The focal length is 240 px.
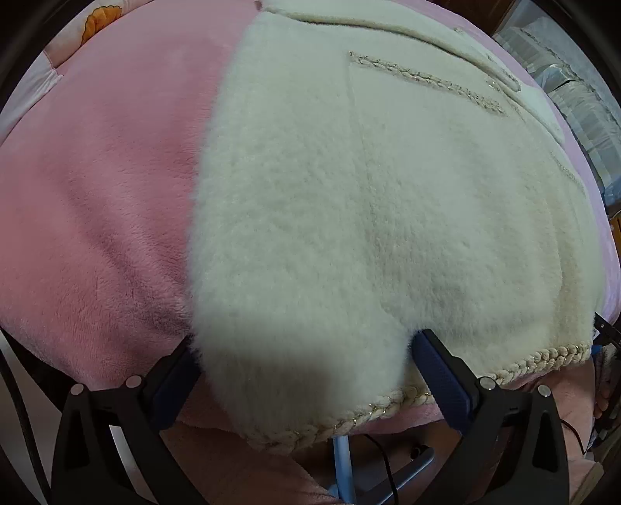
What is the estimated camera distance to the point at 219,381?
83mm

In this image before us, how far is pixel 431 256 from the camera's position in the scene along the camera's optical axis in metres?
0.102

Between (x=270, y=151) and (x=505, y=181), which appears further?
(x=505, y=181)

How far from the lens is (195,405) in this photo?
8.7 centimetres

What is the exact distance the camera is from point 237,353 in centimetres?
8.3

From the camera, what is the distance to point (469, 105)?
0.420 ft

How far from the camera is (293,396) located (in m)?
0.085

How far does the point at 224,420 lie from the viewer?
0.088 m

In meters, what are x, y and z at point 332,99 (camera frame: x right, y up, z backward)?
(0.012, 0.089, -0.108)

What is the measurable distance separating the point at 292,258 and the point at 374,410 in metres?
0.076

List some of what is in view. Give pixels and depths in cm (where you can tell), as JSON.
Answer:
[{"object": "stand", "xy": [345, 466]}, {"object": "pink plush blanket", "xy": [97, 202]}, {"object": "cream fluffy jacket", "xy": [349, 202], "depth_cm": 10.0}]

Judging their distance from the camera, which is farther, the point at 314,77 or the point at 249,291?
the point at 314,77

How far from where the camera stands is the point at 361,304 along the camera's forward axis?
0.096 meters

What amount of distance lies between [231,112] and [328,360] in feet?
0.399

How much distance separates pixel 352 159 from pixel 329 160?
0.038 feet

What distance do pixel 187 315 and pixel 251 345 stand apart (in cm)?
3.1

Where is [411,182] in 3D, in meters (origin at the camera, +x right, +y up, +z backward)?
(0.051, 0.040, -0.107)
